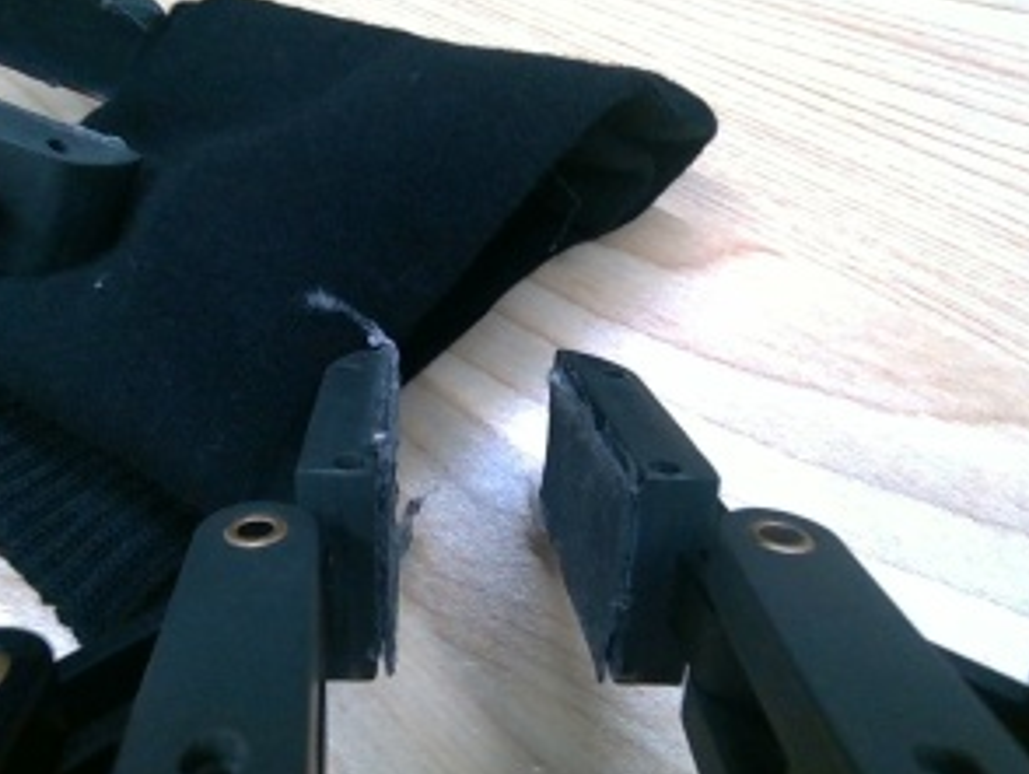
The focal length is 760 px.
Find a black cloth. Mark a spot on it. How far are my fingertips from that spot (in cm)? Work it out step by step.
Where the fingertips would meet: at (471, 447), depth ≈ 11.2 cm
Black cloth: at (379, 162), depth ≈ 9.7 cm
Ahead = object depth − fingertip depth = 9.7 − 11.2 = -1.5 cm
Right of the fingertips ≈ -1.3 cm
Down from the fingertips ≈ -3.7 cm
Straight-line distance = √(ahead² + right² + down²) = √((-1.5)² + (-1.3)² + (-3.7)²) = 4.2 cm
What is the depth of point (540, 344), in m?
0.125
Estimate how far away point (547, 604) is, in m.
0.105
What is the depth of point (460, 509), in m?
0.113
